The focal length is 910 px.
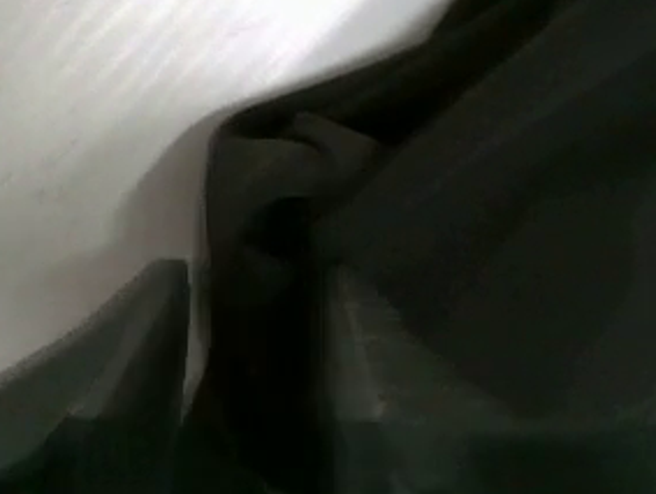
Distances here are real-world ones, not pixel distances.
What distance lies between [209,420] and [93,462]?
9.2cm

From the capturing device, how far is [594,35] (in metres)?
0.178

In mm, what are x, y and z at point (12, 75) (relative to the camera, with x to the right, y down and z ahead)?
(-48, -26, 136)

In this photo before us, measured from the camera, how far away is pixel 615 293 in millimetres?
212

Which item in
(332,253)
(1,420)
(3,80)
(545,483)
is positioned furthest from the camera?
(332,253)

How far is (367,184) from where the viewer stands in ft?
0.531

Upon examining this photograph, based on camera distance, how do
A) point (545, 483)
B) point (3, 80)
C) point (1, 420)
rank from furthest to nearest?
point (3, 80), point (1, 420), point (545, 483)

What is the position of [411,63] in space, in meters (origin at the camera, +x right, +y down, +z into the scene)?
(0.016, -0.034, 0.170)

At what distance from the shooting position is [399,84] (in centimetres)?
16.9

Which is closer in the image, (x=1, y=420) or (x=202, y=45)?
(x=1, y=420)

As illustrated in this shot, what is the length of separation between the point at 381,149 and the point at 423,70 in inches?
0.67

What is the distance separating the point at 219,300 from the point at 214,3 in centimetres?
5.2

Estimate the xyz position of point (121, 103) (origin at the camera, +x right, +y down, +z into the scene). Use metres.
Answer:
(-0.034, -0.024, 0.148)

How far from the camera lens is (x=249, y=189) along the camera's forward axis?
6.10 inches

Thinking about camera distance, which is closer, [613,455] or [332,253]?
[613,455]

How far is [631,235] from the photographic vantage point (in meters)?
0.207

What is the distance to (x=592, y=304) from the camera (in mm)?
209

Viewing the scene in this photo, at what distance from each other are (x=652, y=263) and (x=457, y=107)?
75 mm

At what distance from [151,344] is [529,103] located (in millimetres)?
98

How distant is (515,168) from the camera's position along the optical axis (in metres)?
0.182

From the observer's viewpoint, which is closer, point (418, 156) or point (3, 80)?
point (3, 80)

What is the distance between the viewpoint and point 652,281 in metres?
0.217
